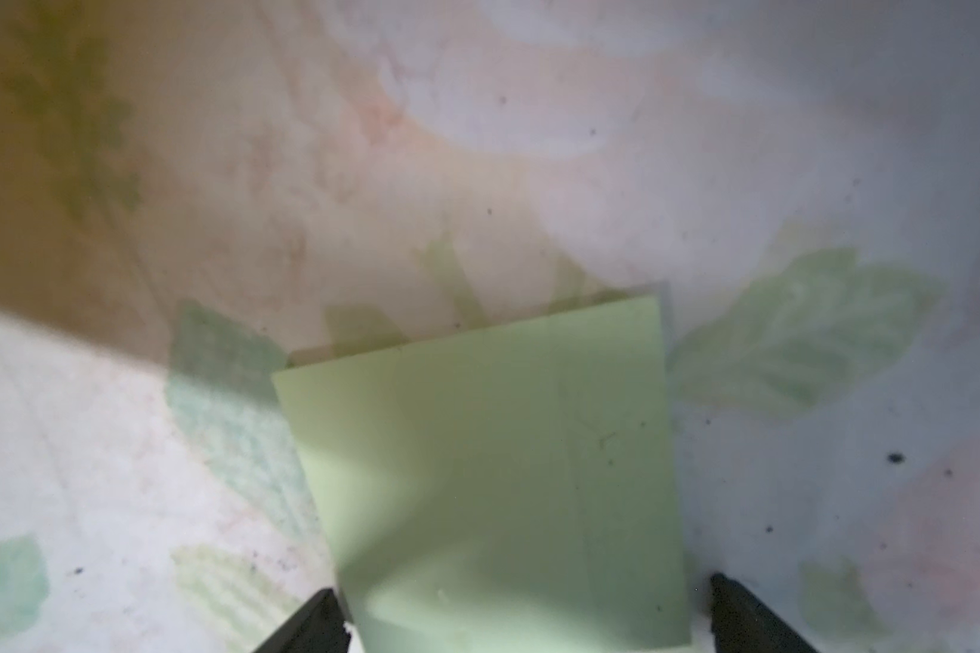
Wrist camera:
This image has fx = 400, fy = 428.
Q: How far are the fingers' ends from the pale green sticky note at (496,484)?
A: 29 mm
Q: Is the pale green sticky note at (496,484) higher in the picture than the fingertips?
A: yes
